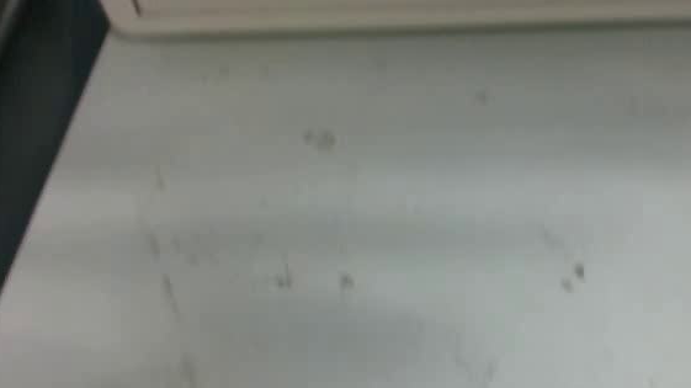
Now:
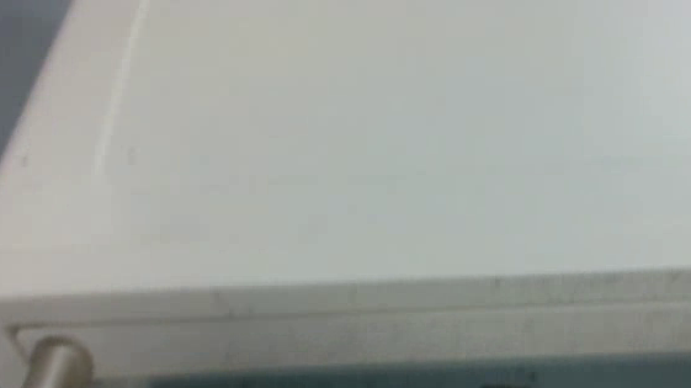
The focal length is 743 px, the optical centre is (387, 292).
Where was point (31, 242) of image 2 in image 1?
out of view
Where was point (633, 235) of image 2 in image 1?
out of view
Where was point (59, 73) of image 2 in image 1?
out of view
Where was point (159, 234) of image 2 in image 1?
out of view
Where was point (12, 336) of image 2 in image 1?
out of view
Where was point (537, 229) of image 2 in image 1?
out of view
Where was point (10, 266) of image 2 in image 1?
out of view
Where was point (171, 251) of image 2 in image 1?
out of view
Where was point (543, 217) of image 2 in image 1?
out of view
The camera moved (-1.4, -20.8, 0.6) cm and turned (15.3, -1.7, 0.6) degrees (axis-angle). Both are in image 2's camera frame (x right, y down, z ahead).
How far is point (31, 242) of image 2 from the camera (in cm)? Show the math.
In image 1: out of view, so can't triangulate
Depth ≈ 26.5 cm
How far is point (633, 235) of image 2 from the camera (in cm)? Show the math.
In image 1: out of view, so can't triangulate
Depth ≈ 25.4 cm
